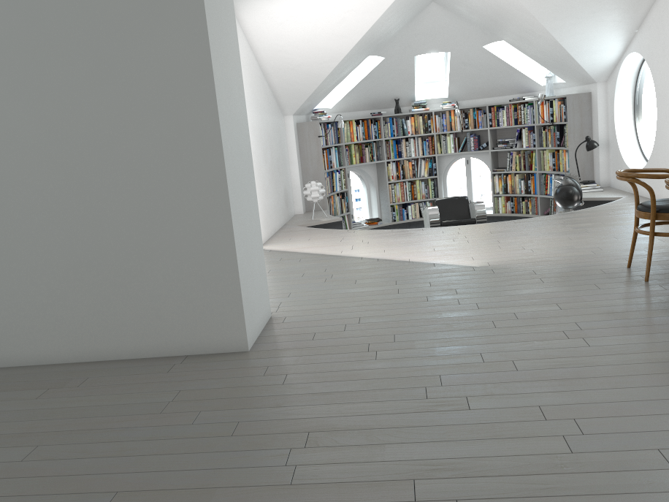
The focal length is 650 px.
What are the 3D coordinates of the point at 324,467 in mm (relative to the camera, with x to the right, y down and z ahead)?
(-36, 791, 2384)

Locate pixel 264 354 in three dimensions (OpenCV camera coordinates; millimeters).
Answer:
(-396, 583, 3677)

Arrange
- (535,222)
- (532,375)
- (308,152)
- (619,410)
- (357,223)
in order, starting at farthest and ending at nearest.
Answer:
(357,223), (308,152), (535,222), (532,375), (619,410)

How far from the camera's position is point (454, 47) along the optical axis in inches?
399

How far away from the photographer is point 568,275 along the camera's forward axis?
4712mm

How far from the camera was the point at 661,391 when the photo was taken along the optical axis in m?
2.72

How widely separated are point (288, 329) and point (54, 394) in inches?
54.8

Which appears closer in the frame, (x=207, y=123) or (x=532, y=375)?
(x=532, y=375)

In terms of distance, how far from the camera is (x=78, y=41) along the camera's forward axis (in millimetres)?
3495

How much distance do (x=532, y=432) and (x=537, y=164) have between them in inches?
340

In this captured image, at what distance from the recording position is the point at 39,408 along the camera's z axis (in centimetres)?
321

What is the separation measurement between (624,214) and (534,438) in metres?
5.20

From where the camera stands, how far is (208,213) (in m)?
3.61

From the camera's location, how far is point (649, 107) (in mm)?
27913

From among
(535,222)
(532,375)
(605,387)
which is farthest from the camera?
(535,222)

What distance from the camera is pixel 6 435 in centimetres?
293

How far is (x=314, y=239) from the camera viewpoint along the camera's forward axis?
7386mm

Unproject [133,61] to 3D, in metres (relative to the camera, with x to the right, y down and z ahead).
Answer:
(-1.09, -1.03, 3.49)

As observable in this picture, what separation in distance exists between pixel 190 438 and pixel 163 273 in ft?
4.06

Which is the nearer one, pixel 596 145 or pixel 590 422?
pixel 590 422

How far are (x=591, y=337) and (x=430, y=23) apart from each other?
289 inches

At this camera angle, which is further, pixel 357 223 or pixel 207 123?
pixel 357 223

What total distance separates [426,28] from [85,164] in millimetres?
7311
